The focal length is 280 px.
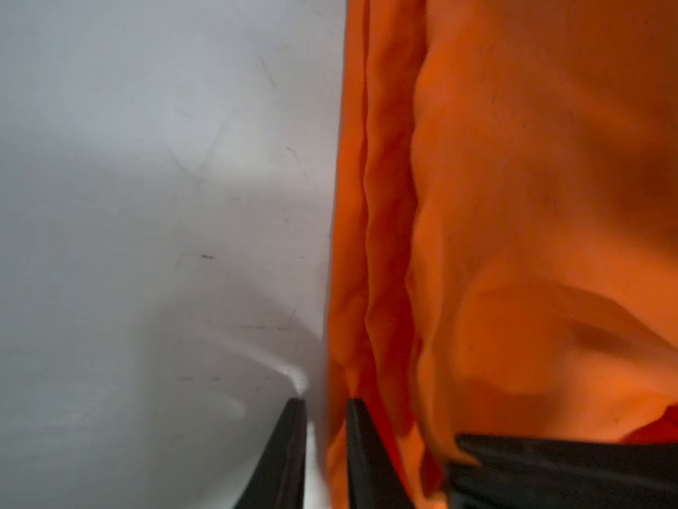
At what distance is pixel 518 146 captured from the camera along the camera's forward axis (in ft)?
0.275

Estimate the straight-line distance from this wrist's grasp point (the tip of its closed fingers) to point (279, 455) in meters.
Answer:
0.029

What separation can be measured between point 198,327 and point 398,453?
6.9 cm

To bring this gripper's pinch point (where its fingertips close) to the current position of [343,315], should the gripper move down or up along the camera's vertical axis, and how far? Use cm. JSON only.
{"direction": "up", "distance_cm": 3.0}

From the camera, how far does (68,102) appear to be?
6.7 cm

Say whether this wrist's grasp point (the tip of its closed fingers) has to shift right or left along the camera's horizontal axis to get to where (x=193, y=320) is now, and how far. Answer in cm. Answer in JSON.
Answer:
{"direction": "left", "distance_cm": 3.9}

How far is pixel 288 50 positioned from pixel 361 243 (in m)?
0.061

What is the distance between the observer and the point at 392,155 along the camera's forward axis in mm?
93

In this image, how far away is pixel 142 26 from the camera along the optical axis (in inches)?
2.83

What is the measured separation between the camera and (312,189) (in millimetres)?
94

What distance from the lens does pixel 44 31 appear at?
6.4 centimetres

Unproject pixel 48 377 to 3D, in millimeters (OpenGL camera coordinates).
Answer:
(-73, -29, -69)

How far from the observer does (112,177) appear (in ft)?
0.235

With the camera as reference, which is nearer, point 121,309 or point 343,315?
point 121,309

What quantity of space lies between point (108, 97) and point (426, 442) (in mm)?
115

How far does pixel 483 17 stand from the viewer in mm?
84

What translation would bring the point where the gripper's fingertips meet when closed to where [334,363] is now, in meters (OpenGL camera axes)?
(0.001, 0.014, -0.002)

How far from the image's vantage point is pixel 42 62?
0.211 ft

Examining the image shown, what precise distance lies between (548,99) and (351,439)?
107mm

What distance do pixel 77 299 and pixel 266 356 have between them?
52mm

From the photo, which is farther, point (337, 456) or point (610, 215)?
point (337, 456)

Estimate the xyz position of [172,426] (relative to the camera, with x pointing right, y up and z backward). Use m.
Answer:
(-0.048, -0.047, -0.082)

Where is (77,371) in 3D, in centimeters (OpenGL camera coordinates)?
(-6.8, -2.8, -7.2)

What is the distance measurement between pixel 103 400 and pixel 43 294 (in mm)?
30
